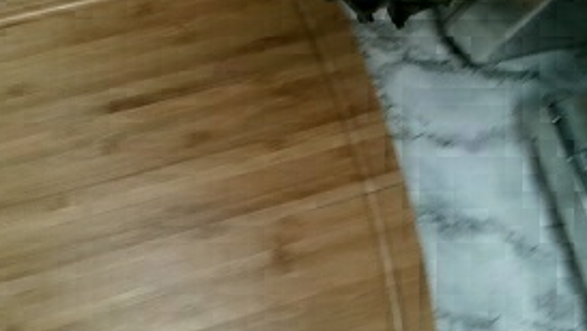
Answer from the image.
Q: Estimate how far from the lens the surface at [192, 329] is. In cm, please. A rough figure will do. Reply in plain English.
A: That's 35 centimeters.
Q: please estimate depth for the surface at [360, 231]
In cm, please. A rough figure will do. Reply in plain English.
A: The camera is 37 centimeters from the surface at [360, 231].
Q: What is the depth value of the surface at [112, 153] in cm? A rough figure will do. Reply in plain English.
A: 36 centimeters from the camera.
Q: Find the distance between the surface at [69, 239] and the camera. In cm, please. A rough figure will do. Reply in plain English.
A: The depth is 35 centimeters.
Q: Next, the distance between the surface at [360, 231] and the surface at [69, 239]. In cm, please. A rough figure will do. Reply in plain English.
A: Around 16 centimeters.
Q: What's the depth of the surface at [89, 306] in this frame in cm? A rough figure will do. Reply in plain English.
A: Roughly 34 centimeters.
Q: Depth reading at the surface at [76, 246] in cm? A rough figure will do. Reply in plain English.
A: Approximately 35 centimeters.
